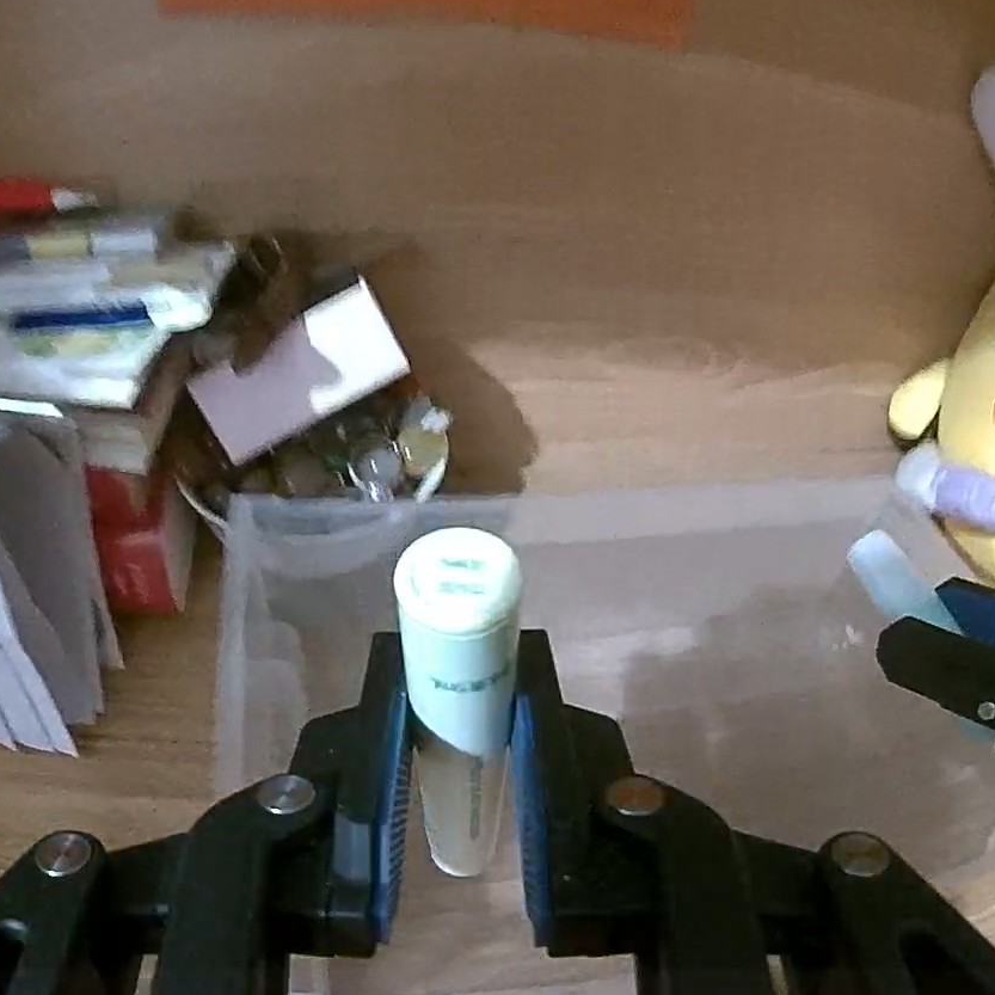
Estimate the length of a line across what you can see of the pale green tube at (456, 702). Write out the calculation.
Physical size ~ 1.4 cm
Opposite edges: (409, 702), (514, 702)
Size in the image = 514 - 409 = 105 px
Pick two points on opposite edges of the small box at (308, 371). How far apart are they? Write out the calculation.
Physical size ~ 7.3 cm
Opposite edges: (211, 432), (387, 322)
Size in the image = sqrt((387 - 211)**2 + (432 - 322)**2) = 208 px
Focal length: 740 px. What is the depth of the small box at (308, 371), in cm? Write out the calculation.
Distance from the camera = focal length * physical size / size in the image = 740 * 7.3 / 208 = 26.0 cm
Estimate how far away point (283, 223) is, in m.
0.285
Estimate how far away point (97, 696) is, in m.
0.235
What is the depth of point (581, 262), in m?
0.316
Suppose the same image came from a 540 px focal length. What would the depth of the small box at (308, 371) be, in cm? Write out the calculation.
Distance from the camera = focal length * physical size / size in the image = 540 * 7.3 / 208 = 19.0 cm
